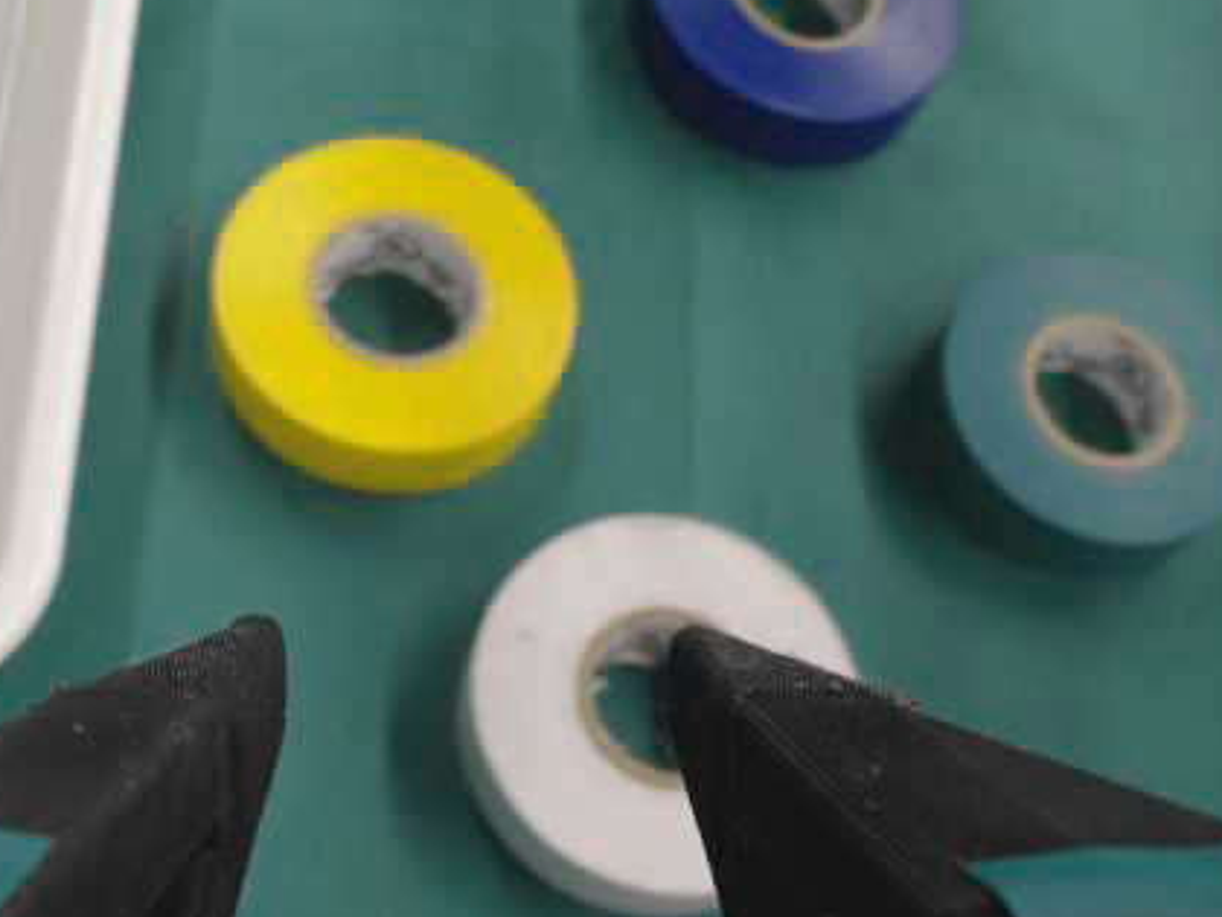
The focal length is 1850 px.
Input: Find the distance between the yellow roll @ (269, 344) and the camera. (Unit: mm)
Output: 334
Input: How wide is the yellow roll @ (269, 344), so I know how far to open the claw (mm)?
Output: 67
Input: How far does the white roll @ (542, 752) lie from the point of view of this shot (mm)?
Output: 312
